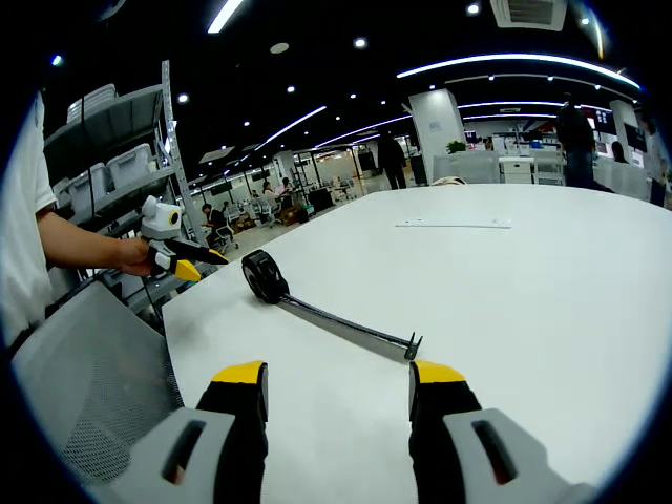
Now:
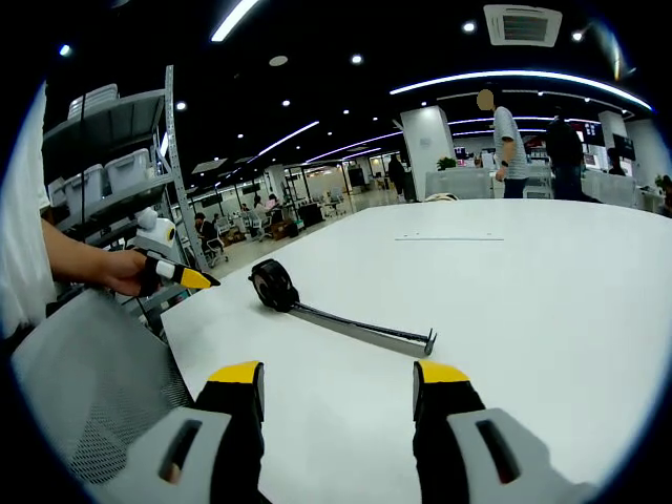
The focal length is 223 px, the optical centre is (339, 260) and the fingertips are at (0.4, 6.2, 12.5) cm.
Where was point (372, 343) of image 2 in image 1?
[352, 342]
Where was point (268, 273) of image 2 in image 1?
[255, 264]
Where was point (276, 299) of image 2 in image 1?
[265, 291]
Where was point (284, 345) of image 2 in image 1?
[273, 338]
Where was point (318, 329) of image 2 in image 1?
[303, 323]
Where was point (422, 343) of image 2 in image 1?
[404, 346]
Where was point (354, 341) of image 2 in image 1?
[335, 338]
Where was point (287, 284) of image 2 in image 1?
[275, 275]
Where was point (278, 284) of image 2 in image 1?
[265, 275]
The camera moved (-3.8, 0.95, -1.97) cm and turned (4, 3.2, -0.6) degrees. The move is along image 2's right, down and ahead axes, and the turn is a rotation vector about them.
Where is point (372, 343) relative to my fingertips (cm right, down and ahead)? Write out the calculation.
Match in image 1: (352, 342)
Lens distortion: small
With the camera's turn undone = (352, 342) rotated by (-4, -3.2, 0.6) degrees = (339, 360)
Shift in x = 339 - 372 = -33 px
Pixels from centre = 339 - 339 = 0 px
Depth = (focal length * move right - pixels from centre * move ahead) / shift = (223 * (-3.8) - 0 * (-1.97)) / (-33) = (-847.4 - 0) / (-33) = -847.4 / (-33) = 25.7 cm
Right of the camera ≈ 4.0 cm
Down from the camera ≈ 10.2 cm
Offset = (right, down, depth) - fingertips = (4.0, 10.2, 25.7) - (0.4, 6.2, 12.5) = (3.6, 4.0, 13.2) cm
Between the fingers? no
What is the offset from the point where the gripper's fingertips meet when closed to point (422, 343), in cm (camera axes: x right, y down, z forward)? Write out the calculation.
Match in image 1: (404, 346)
Lens distortion: too large to triangulate
Depth by eye ≈ 22.7 cm
Right of the camera ≈ 9.4 cm
Down from the camera ≈ 9.4 cm
Offset = (right, down, depth) - fingertips = (9.4, 9.4, 22.7) - (0.4, 6.2, 12.5) = (9.0, 3.2, 10.2) cm
Between the fingers? no
